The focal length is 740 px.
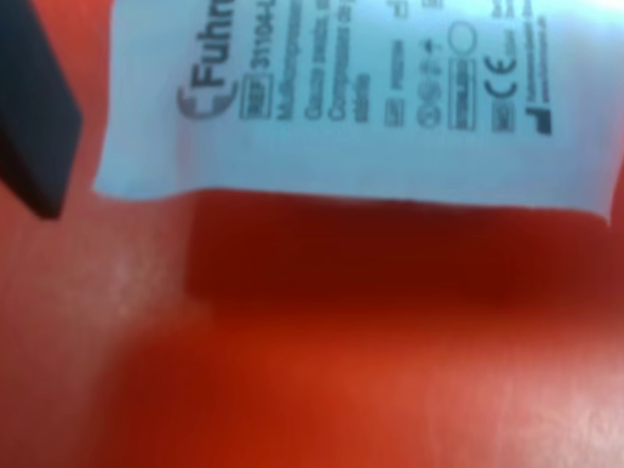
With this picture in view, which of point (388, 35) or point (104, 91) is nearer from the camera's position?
point (388, 35)

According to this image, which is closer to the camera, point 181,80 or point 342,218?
point 181,80

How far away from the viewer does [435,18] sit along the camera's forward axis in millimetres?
119

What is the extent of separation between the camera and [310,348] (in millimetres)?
131

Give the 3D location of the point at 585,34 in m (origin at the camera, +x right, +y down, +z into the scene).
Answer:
(0.044, -0.032, 0.118)

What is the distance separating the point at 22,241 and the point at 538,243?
0.097 meters

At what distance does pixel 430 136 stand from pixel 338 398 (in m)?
0.048

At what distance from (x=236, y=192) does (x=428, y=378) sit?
0.167 ft

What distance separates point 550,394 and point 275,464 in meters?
0.048

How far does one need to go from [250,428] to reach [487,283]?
0.161 feet

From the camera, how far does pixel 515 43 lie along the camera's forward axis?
0.384 ft

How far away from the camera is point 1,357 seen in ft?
0.442

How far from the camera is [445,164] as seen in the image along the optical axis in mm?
112

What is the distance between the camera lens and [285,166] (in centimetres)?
11.2

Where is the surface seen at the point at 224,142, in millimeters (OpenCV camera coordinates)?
(-13, -14, 114)

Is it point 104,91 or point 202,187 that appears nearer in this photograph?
point 202,187

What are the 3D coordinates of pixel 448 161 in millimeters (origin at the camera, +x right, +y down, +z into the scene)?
(21, -11, 112)

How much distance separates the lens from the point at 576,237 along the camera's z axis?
5.31 inches

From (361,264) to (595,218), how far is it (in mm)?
44

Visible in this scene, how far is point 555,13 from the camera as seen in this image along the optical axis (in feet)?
0.392

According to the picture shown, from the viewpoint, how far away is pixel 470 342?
0.129 meters
